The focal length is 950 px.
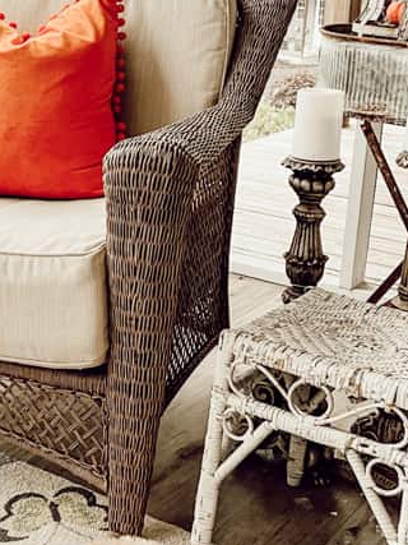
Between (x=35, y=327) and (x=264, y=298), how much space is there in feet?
4.89

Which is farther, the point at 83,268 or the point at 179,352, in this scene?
the point at 179,352

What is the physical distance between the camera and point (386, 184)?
9.05ft

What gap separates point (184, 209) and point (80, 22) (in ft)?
2.00

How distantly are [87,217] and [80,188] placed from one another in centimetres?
18

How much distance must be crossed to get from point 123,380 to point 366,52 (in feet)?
3.23

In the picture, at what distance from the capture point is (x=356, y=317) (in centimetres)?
174

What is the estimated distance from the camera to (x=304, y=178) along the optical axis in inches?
73.8

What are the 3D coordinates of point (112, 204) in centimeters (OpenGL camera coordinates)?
(-15, 11, -157)

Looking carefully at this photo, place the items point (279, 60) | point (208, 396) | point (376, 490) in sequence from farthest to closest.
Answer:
point (279, 60) > point (208, 396) > point (376, 490)

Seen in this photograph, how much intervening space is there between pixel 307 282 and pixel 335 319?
24 cm

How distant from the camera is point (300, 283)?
76.4 inches

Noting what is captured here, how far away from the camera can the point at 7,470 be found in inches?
76.6

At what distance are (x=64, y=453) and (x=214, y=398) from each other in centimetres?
34

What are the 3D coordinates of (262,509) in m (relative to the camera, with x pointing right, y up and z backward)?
(0.11, -0.46, -1.91)

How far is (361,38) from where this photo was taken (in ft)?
7.14

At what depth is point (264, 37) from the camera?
2091mm

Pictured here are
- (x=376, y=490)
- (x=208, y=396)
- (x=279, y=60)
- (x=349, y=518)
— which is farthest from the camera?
(x=279, y=60)

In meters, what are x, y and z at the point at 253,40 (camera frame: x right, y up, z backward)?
(0.11, 0.51, -2.09)

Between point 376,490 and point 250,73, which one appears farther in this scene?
point 250,73

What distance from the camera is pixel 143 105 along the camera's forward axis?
2.11 metres

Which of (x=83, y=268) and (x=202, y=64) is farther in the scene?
(x=202, y=64)

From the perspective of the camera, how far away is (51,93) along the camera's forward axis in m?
1.90
